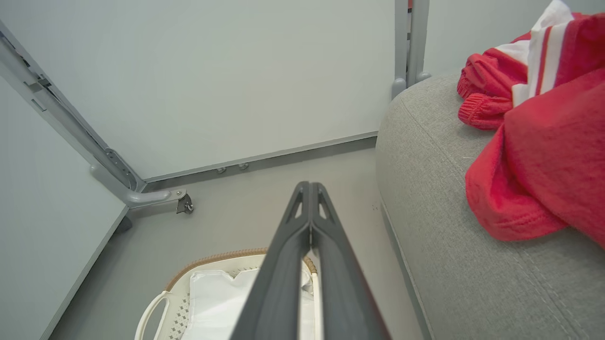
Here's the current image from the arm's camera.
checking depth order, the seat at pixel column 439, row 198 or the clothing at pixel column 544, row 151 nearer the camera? The clothing.
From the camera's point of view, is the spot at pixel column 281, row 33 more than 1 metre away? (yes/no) No.
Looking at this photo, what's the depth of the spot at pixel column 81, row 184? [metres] 0.637 metres.
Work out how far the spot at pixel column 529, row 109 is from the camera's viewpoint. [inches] 6.7 inches.
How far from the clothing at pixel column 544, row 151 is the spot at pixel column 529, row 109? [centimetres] 3.8 centimetres.
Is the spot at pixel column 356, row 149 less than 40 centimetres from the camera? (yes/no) No.
